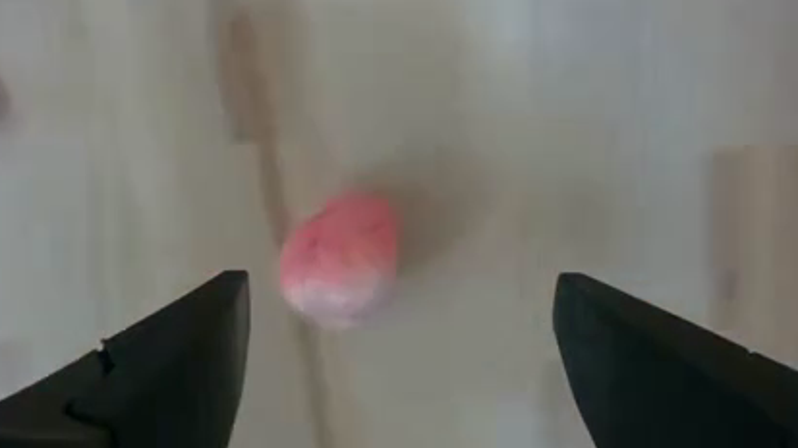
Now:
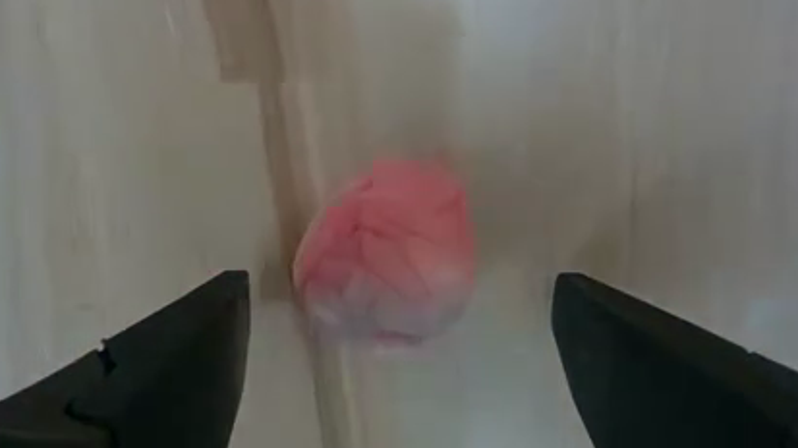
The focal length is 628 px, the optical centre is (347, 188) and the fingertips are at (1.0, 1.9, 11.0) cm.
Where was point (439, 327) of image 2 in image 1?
[370, 310]
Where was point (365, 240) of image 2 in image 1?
[320, 251]
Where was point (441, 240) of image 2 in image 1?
[368, 251]
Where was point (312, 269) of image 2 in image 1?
[285, 271]
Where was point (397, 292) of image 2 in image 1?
[340, 286]
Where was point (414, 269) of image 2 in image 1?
[352, 270]
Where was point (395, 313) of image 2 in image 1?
[338, 301]
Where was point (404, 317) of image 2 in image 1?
[345, 304]
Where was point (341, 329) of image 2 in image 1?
[306, 312]
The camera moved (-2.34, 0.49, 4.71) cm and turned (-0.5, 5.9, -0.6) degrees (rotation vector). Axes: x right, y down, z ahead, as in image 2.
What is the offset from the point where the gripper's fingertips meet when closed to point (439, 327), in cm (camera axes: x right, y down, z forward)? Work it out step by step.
In image 1: (370, 310)
Lens distortion: small
Without the rotation = (370, 310) rotated by (0.5, -5.9, 0.6) degrees = (304, 304)
Disparity in x = 304 - 439 = -135 px
Pixels from centre = 304 - 347 = -43 px
Depth = (focal length · move right - pixels from centre · move ahead) / disparity = (628 · (-2.34) - (-43) · 4.71) / (-135) = (-1469.52 - (-202.53)) / (-135) = -1266.99 / (-135) = 9.4 cm
Right of the camera = (x - centre x) · depth / focal length = (439 - 347) · 9.4 / 628 = 1.4 cm
Down from the camera = (y - centre y) · depth / focal length = (327 - 188) · 9.4 / 628 = 2.1 cm
From the fingertips = (right, down, depth) - fingertips = (1.4, 2.1, 9.4) - (1.0, 1.9, 11.0) = (0.4, 0.2, -1.6) cm
Between the fingers? yes
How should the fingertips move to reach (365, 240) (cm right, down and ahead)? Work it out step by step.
In image 1: (320, 251)
Lens distortion: small
Without the rotation = (320, 251) rotated by (0.5, -5.9, 0.6) degrees = (254, 245)
Disparity in x = 254 - 365 = -111 px
Pixels from centre = 254 - 347 = -93 px
Depth = (focal length · move right - pixels from centre · move ahead) / disparity = (628 · (-2.34) - (-93) · 4.71) / (-111) = (-1469.52 - (-438.03)) / (-111) = -1031.49 / (-111) = 9.3 cm
Right of the camera = (x - centre x) · depth / focal length = (365 - 347) · 9.3 / 628 = 0.3 cm
Down from the camera = (y - centre y) · depth / focal length = (240 - 188) · 9.3 / 628 = 0.8 cm
From the fingertips = (right, down, depth) - fingertips = (0.3, 0.8, 9.3) - (1.0, 1.9, 11.0) = (-0.7, -1.1, -1.7) cm
Between the fingers? maybe
